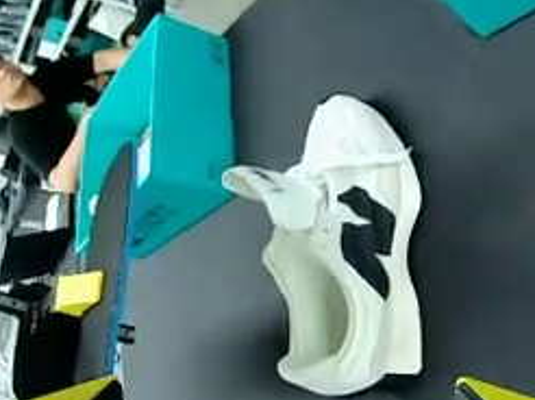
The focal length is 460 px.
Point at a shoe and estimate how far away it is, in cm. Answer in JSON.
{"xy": [346, 207], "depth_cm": 38.8}
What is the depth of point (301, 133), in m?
0.562
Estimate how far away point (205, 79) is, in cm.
68.7
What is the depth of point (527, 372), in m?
0.309
